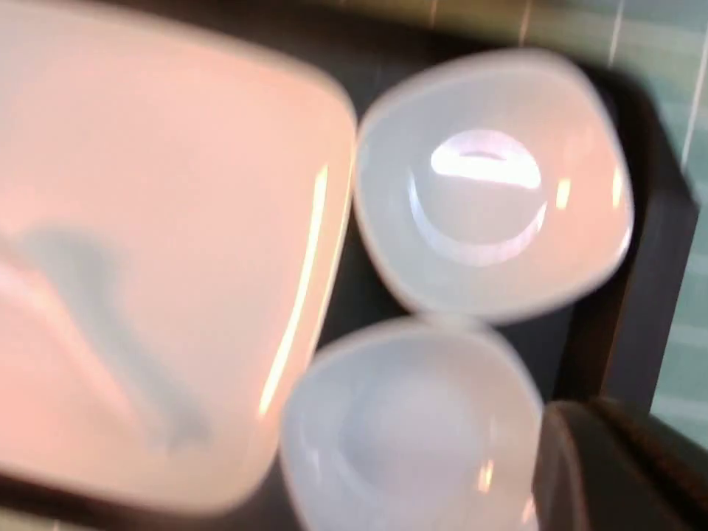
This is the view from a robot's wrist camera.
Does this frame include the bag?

no

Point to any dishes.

x=493, y=184

